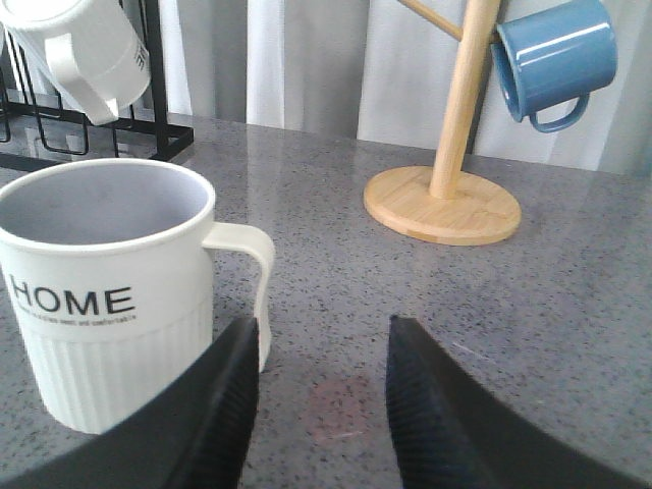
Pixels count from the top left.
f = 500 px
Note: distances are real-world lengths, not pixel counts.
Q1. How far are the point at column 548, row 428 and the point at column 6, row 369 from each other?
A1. 26.3 cm

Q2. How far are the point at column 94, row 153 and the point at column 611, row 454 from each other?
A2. 46.7 cm

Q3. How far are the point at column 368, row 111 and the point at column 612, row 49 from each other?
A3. 27.2 cm

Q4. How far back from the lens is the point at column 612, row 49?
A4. 33.9 cm

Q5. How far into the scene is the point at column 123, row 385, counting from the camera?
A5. 20.4 cm

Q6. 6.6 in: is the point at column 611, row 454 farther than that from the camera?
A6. yep

